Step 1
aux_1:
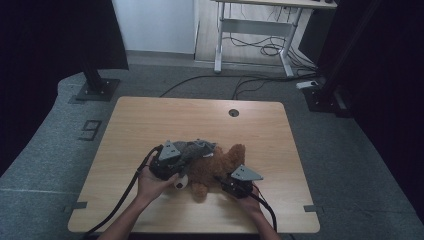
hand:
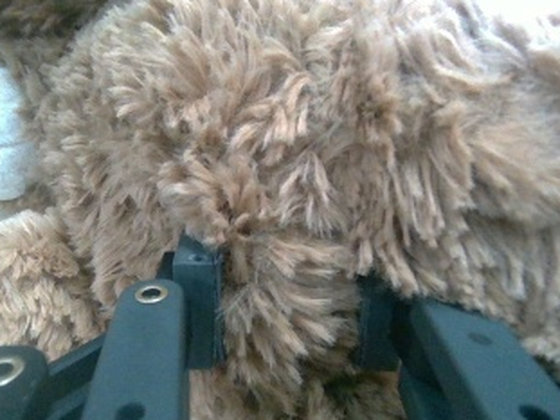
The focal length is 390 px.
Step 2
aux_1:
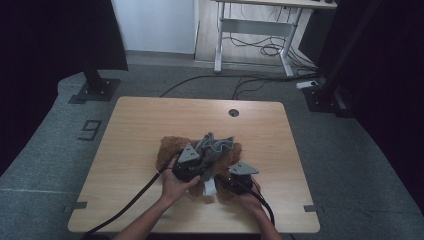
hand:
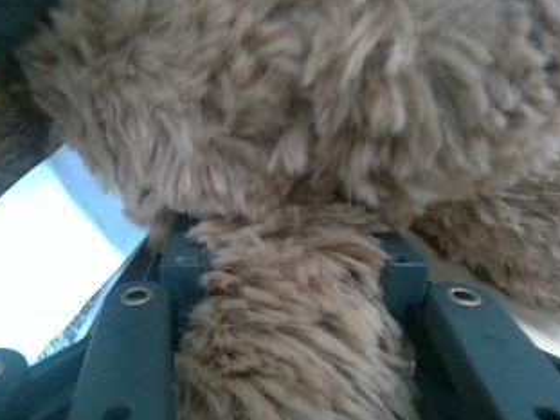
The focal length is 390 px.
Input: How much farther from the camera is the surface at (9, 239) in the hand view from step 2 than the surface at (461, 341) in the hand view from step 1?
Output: 5.5cm
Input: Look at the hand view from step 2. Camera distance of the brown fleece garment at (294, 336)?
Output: Around 6.6cm
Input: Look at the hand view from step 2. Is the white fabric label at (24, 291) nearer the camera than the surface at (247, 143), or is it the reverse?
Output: The surface at (247, 143)
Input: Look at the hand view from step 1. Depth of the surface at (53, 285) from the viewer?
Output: Around 11.8cm
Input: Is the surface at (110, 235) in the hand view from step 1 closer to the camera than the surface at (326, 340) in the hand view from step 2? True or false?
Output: False
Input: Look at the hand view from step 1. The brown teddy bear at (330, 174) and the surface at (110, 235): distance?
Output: Around 6.4cm
